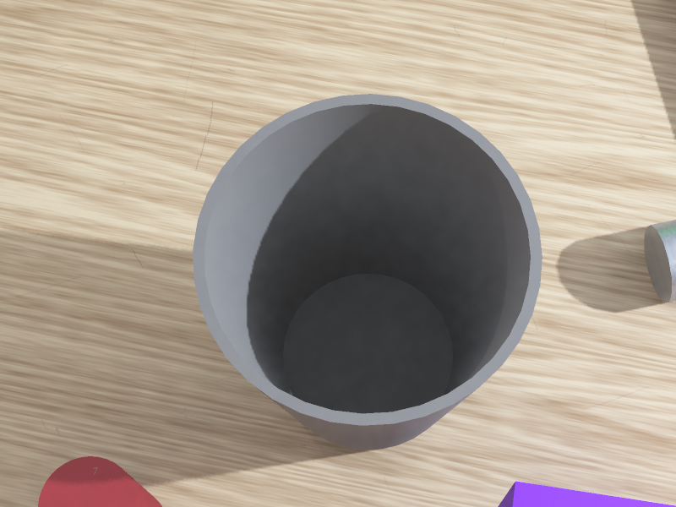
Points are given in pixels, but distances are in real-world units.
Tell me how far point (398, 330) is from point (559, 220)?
0.230 feet

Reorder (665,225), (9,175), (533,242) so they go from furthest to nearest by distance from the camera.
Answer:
(9,175) → (665,225) → (533,242)

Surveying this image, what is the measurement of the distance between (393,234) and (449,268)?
0.021 m

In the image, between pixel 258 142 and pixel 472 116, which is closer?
pixel 258 142

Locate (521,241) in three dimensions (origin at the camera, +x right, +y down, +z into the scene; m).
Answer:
(0.048, -0.003, 0.344)

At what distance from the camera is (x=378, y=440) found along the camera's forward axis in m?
0.386

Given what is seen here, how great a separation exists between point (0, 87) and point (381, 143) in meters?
0.177

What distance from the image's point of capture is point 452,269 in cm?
41.1

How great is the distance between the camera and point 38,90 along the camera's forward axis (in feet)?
1.565

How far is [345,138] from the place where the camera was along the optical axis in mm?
365

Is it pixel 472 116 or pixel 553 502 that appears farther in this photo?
pixel 472 116

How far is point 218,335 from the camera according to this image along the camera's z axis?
0.331 m

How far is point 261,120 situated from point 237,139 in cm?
1.1

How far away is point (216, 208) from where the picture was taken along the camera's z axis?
34.4 centimetres

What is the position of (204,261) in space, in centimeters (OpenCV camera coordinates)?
(-3.4, 0.2, 33.7)

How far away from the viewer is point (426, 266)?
42.6 cm

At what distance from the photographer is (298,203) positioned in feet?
1.274

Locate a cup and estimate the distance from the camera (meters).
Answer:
[367,264], 0.441 meters
